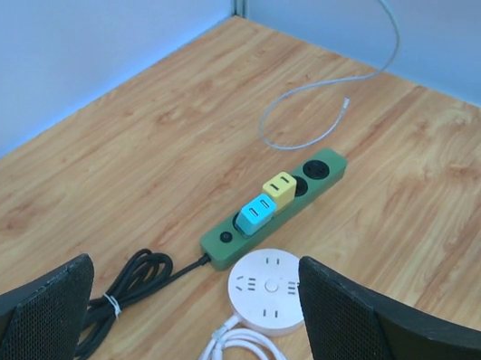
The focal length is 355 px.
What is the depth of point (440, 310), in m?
0.400
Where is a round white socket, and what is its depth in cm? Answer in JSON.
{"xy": [268, 291], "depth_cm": 40.2}
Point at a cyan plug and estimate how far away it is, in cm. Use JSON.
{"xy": [255, 216], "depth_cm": 40.5}
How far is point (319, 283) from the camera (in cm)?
12.5
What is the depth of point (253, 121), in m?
0.613
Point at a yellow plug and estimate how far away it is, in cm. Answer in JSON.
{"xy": [280, 189], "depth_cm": 42.6}
